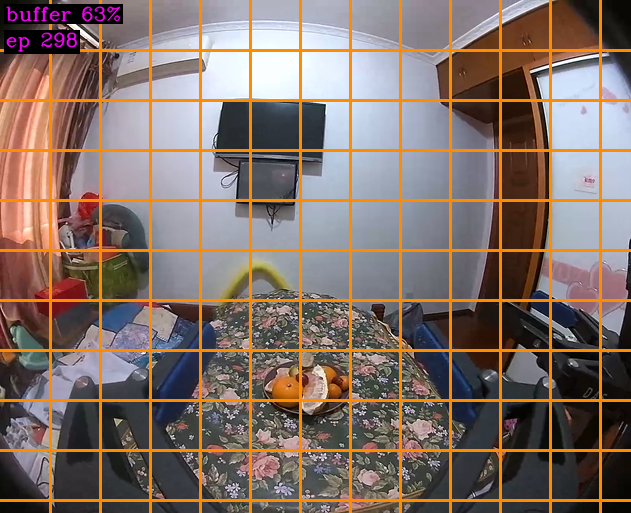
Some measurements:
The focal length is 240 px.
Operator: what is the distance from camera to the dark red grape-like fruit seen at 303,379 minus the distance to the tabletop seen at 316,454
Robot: 13.7cm, approximately.
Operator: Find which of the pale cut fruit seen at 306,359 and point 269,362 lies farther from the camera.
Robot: Point 269,362 is further away.
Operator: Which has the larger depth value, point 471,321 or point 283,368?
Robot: Point 471,321, I'd say.
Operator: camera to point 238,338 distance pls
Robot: Estimated at 71.4cm.
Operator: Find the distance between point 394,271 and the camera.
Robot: The camera is 193.1cm from point 394,271.
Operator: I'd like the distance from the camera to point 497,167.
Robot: 176.2cm from the camera.
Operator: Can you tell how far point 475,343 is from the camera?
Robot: It's 170.6cm away.
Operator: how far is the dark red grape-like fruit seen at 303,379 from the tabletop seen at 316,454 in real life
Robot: That's roughly 16.4cm.
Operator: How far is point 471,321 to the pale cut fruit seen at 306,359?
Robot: Close to 233.2cm.
